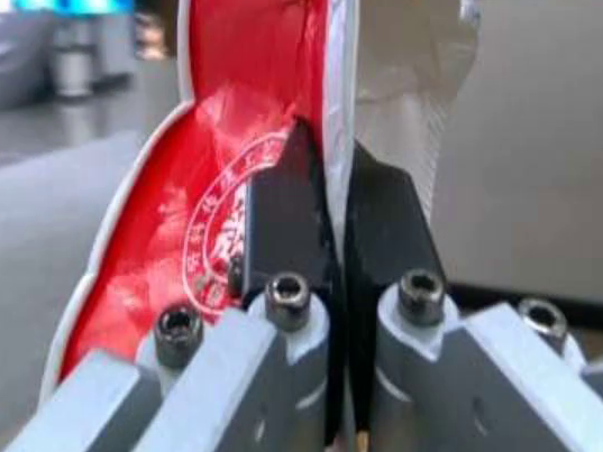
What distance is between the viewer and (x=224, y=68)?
15.4cm

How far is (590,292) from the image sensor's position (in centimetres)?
139.2

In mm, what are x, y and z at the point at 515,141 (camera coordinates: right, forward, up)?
(531, 1384, 160)

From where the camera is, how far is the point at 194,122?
155 millimetres

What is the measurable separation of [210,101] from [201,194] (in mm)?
24

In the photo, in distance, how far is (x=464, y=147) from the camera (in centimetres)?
144.1

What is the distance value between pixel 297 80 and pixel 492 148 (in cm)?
136.5

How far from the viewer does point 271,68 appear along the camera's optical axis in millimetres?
146

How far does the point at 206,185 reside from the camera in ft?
0.47

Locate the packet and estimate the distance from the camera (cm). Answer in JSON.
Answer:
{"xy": [257, 93], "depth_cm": 14.9}

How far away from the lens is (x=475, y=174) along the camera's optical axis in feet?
4.74

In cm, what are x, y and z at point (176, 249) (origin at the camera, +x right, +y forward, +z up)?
(-3.2, 14.0, -0.4)

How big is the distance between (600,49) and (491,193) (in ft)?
1.16

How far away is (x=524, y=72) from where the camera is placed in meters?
1.34
